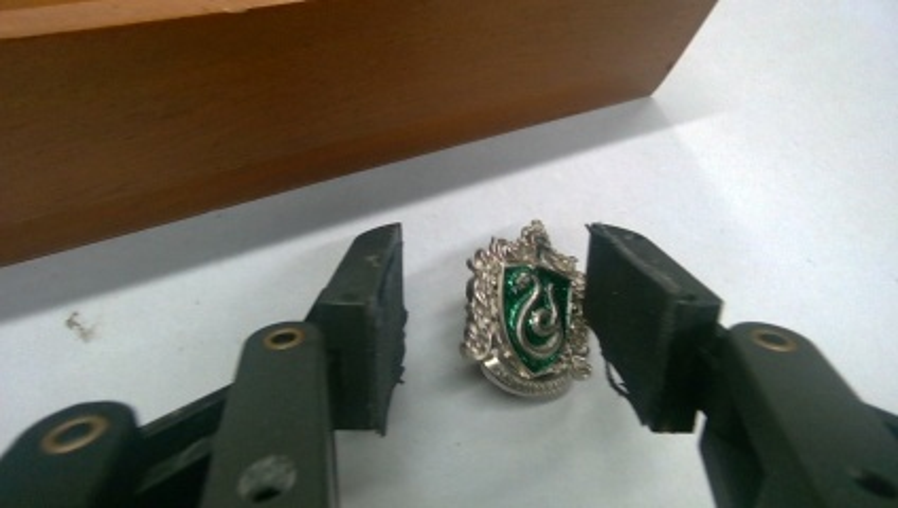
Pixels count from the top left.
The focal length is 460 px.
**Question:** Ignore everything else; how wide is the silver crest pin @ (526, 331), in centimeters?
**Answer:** It's about 2.5cm across.

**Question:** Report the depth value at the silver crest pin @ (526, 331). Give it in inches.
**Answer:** 4.1in.

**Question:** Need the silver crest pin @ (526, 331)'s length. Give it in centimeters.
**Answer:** It's 3.7cm long.

